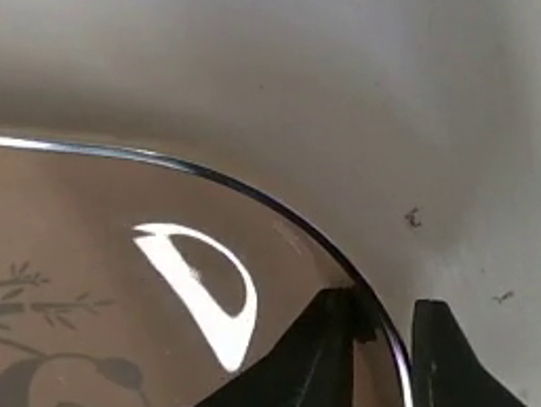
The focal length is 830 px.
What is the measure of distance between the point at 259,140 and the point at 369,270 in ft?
0.107

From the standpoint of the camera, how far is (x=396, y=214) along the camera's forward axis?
0.486ft

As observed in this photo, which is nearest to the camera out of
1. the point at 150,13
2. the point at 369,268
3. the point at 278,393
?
the point at 278,393

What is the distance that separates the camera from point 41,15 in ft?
0.445

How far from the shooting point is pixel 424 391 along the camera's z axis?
0.096 metres

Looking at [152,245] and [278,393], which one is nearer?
[278,393]

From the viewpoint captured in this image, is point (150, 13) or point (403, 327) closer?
point (150, 13)

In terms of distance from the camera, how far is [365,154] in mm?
143

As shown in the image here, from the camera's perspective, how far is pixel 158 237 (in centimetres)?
15.3

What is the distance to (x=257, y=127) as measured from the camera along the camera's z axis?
14.2cm

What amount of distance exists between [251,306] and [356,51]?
5.4cm

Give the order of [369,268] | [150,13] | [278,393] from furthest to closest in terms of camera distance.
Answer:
[369,268] > [150,13] > [278,393]

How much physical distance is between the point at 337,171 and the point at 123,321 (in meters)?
0.051

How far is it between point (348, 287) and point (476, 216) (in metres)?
0.028

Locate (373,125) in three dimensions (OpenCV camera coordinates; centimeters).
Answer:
(1.8, -1.3, 14.0)

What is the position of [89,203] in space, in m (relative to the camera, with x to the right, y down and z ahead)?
(-0.031, 0.000, 0.150)

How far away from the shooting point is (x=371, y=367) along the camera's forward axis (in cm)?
16.3

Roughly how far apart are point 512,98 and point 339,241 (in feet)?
0.133

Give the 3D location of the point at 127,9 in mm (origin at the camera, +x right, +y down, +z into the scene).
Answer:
(-21, -30, 134)

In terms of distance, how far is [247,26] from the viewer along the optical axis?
0.438 feet

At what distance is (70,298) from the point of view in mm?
160

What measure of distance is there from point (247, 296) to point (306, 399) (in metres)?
0.064
